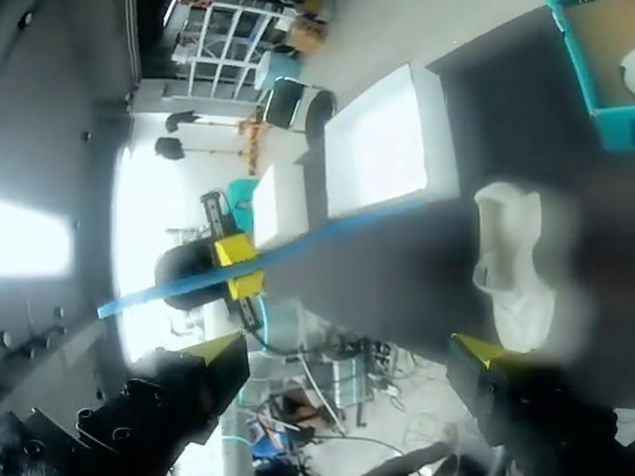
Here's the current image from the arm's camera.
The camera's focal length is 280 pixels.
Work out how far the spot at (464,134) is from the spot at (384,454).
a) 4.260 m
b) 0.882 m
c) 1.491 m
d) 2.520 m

d) 2.520 m

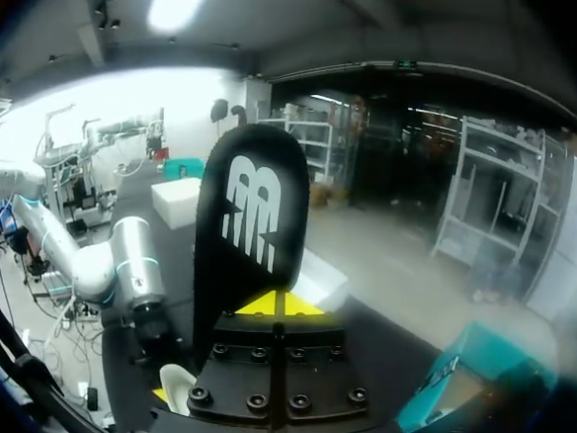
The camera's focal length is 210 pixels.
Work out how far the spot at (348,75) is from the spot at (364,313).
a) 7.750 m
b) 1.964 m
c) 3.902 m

c) 3.902 m

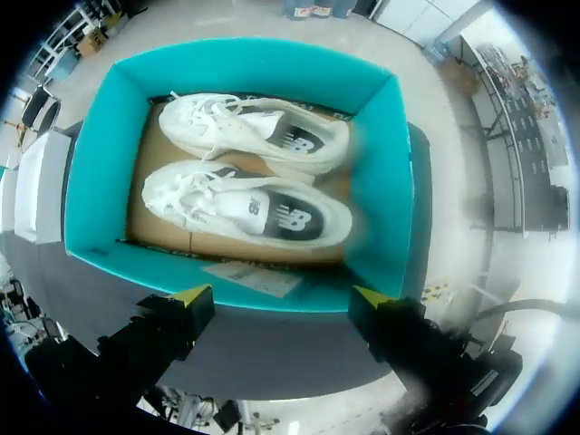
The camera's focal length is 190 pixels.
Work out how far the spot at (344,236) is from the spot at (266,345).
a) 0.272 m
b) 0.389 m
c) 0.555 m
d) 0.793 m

a) 0.272 m

